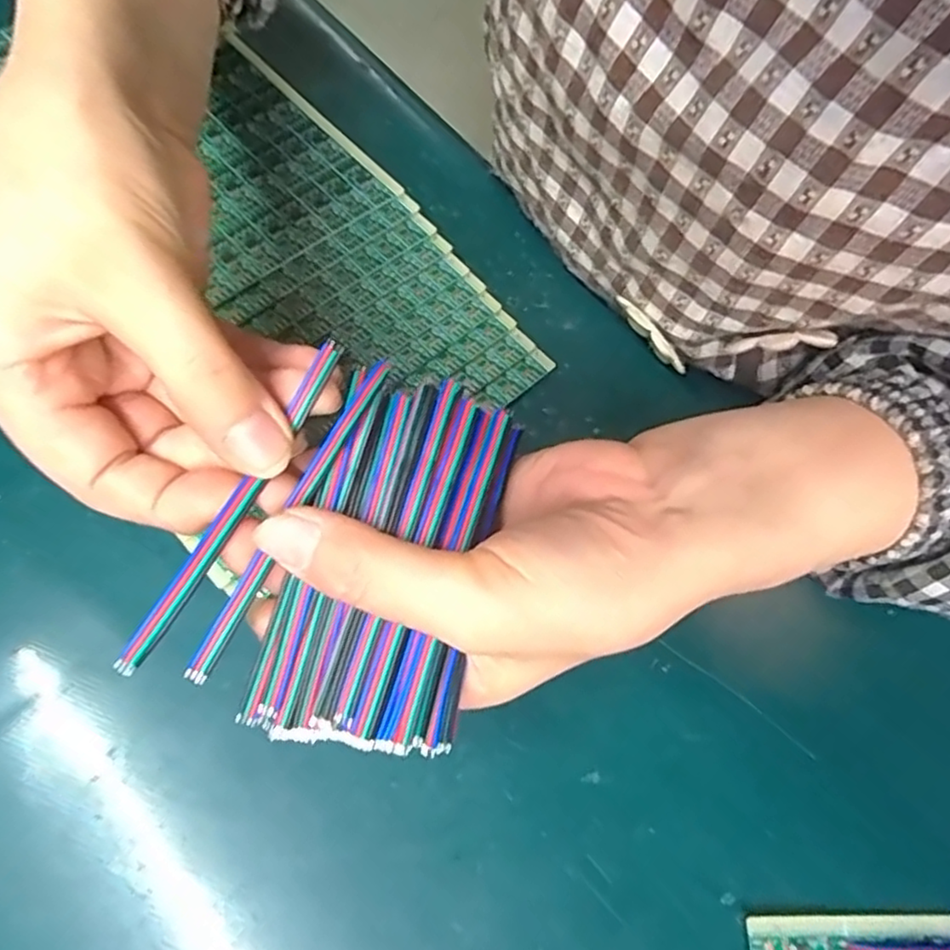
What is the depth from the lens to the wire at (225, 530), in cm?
17.3
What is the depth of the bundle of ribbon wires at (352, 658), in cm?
18.3
